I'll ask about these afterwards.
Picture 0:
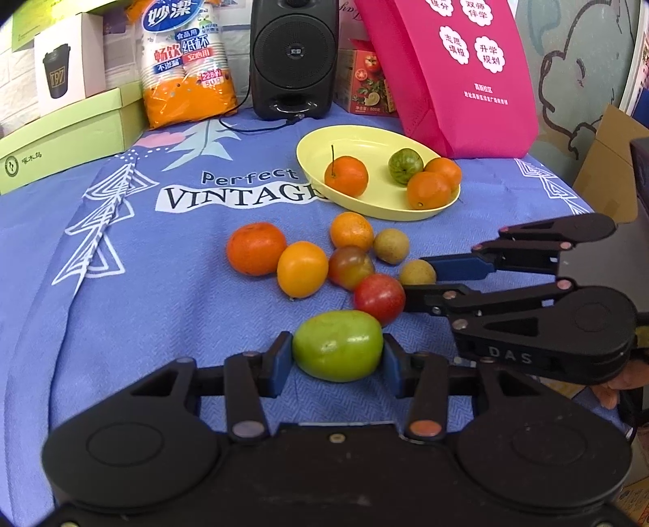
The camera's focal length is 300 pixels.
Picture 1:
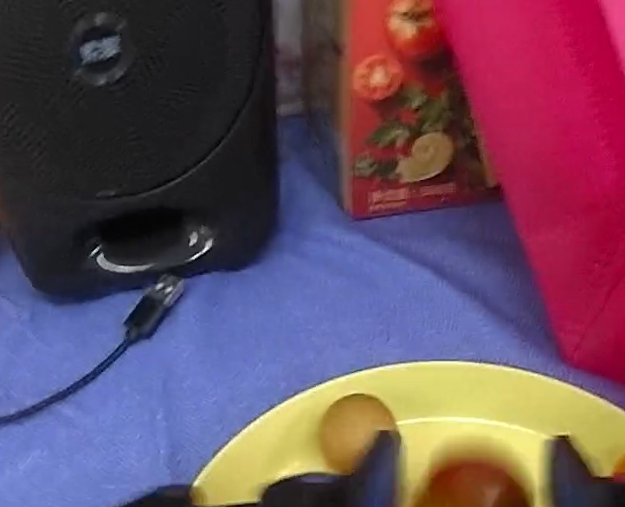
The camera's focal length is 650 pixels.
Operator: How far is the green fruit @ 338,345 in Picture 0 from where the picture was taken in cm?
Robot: About 13.2 cm
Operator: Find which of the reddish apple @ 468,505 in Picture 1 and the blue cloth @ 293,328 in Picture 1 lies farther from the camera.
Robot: The blue cloth
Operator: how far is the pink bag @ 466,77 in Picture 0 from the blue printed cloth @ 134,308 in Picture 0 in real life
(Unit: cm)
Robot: About 50.1 cm
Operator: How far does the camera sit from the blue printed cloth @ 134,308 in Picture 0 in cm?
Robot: About 16.6 cm
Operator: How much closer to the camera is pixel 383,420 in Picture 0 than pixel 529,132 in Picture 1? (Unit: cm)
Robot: 7.2 cm
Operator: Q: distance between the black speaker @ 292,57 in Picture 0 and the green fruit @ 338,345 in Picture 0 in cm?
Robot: About 40.0 cm
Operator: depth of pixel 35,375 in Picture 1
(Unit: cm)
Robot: About 24.1 cm
